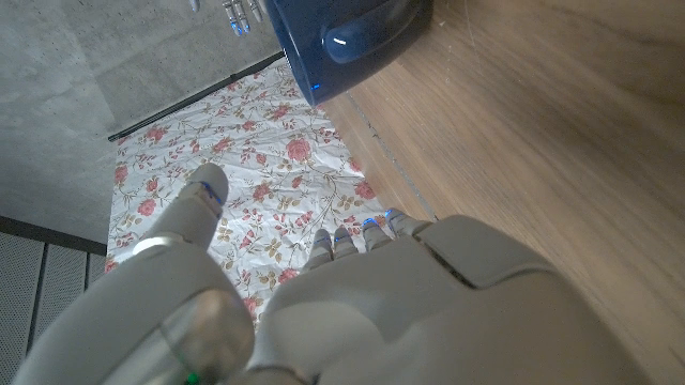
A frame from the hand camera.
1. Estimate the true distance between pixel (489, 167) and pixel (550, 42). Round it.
9 centimetres
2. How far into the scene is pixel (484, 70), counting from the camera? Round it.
16 centimetres
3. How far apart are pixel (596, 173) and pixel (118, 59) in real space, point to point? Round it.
134 centimetres
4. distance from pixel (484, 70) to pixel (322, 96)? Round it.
11 centimetres
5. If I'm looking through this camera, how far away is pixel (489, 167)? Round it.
19 centimetres
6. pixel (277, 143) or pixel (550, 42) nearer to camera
Pixel (550, 42)
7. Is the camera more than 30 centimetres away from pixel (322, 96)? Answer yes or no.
No
